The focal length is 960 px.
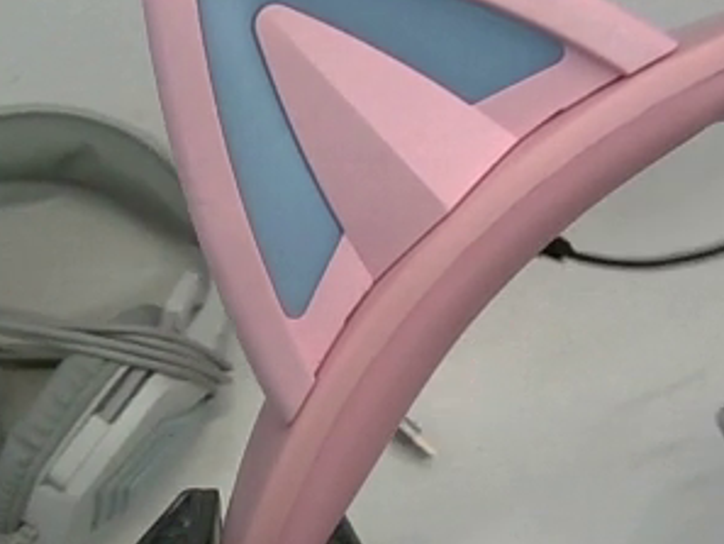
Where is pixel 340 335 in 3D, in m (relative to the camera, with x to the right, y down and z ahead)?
(-0.002, 0.007, 0.101)

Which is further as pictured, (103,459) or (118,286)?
(118,286)

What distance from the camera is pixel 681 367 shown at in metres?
0.513

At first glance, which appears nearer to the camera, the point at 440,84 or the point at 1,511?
the point at 440,84

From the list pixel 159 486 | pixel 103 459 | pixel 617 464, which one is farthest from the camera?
pixel 617 464

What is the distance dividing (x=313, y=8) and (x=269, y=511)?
5.1cm

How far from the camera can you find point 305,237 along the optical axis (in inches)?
3.93

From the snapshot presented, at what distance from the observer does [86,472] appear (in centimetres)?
36.5

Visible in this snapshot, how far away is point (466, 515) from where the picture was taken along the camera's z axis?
476 millimetres

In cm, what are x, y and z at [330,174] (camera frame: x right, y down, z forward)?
(-0.3, -1.0, 9.9)

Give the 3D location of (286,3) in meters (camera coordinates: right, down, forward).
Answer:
(-0.007, -0.026, 0.096)

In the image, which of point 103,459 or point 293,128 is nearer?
point 293,128

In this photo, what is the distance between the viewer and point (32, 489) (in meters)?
0.366

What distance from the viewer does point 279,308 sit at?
100 mm

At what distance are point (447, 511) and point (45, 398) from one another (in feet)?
0.695

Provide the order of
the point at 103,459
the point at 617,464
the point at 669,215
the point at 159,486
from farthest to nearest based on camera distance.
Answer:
the point at 669,215
the point at 617,464
the point at 159,486
the point at 103,459

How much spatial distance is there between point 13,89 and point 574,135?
46.2 cm

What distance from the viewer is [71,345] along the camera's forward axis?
1.235ft

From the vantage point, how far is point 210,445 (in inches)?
18.45

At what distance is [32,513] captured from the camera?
1.219 ft

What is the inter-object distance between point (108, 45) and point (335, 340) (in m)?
0.456

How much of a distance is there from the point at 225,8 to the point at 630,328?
0.450 metres

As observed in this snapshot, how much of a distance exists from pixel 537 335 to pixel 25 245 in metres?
0.268
